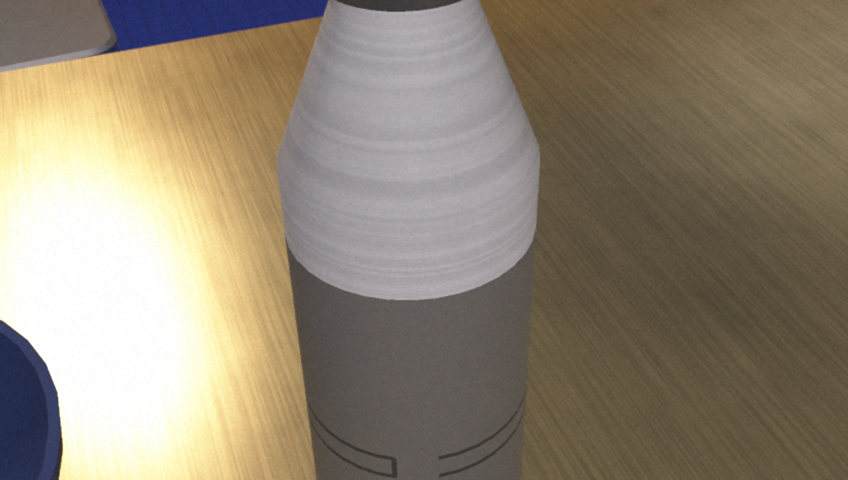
Query: What's the distance to the surface at (503, 420) from the camera position?
Result: 22.0 centimetres.
Query: distance from camera to the surface at (419, 39)?
Result: 16.9 centimetres.
Query: I want to know how far the surface at (475, 95) is from the surface at (354, 128).
Result: 2.2 centimetres.
Query: What is the depth value of the surface at (485, 284)?
Result: 19.1 centimetres.
Query: the surface at (475, 95) further than 30 centimetres from cam
Result: No.
Query: How much distance separates the camera from the surface at (319, 92)?
Result: 17.9 centimetres.
